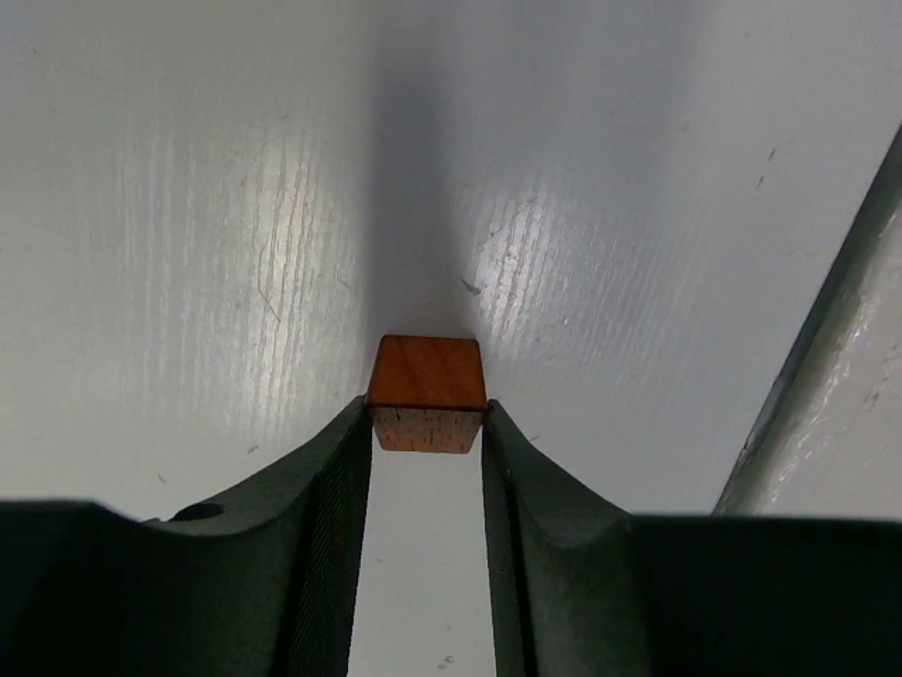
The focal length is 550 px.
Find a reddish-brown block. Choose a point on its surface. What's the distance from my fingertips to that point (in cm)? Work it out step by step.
Where the fingertips would meet: at (427, 407), depth ≈ 14.9 cm
Reddish-brown block: at (427, 402), depth ≈ 14.3 cm
Forward = object depth − fingertip depth = 14.3 − 14.9 = -0.6 cm
Right of the fingertips ≈ 0.0 cm
Down from the fingertips ≈ -0.2 cm
Straight-line distance = √(forward² + right² + down²) = √((-0.6)² + 0.0² + (-0.2)²) = 0.6 cm
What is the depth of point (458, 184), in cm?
15.1
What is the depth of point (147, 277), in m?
0.156
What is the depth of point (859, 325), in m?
0.172
